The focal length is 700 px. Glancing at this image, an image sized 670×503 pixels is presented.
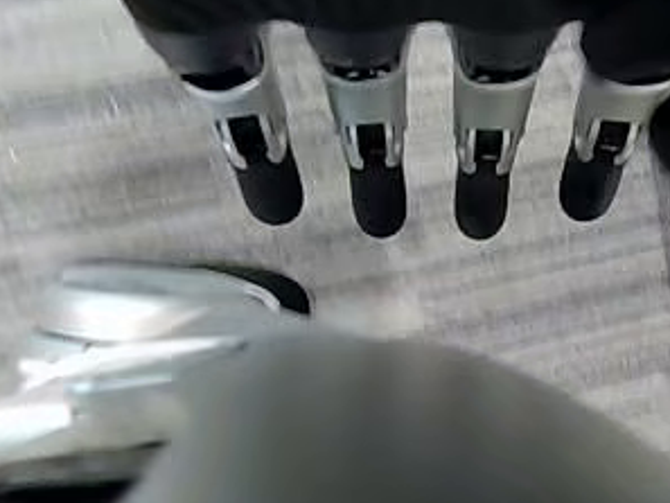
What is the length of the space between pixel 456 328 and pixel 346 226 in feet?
0.434

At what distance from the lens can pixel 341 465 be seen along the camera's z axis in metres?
0.126

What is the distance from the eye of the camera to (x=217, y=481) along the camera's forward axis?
122 millimetres

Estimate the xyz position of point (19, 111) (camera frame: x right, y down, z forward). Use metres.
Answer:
(-0.250, -0.107, 0.673)

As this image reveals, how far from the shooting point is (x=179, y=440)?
0.140 m

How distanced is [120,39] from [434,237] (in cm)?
30.5

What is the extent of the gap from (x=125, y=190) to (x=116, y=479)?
555 mm

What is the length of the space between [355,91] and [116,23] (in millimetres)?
593

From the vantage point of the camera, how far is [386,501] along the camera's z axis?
111mm

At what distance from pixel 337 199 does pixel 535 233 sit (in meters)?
0.181

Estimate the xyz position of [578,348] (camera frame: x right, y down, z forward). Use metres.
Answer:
(0.222, 0.086, 0.621)

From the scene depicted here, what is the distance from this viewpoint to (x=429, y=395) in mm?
155

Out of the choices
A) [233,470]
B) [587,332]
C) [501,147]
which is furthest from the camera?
[587,332]

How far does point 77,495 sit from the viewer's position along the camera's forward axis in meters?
0.116

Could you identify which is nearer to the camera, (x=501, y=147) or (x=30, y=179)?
(x=501, y=147)

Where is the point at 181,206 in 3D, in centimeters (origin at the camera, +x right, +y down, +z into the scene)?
(-12.6, -3.4, 65.5)

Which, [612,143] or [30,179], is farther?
[30,179]

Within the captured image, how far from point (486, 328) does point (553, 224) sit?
115 millimetres

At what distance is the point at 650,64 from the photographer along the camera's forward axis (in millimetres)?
57

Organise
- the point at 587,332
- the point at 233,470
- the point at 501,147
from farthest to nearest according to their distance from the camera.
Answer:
the point at 587,332, the point at 501,147, the point at 233,470

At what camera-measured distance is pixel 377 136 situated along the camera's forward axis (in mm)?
168

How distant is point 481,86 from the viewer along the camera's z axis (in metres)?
0.134
